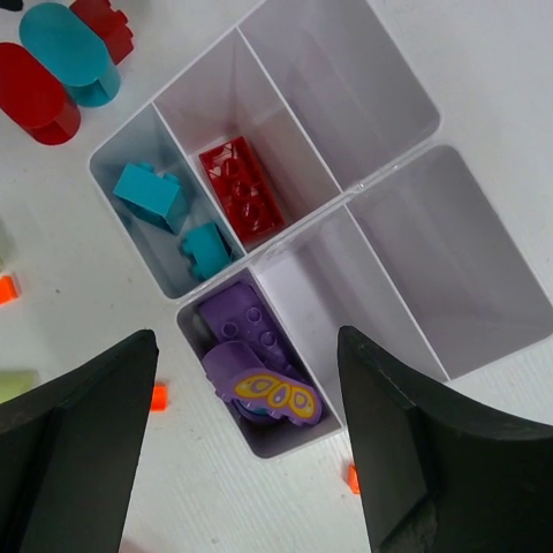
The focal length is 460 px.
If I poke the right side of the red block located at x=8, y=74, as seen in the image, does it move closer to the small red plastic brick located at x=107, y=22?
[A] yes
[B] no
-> B
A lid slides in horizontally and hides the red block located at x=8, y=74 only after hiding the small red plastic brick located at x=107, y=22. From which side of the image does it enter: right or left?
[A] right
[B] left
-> A
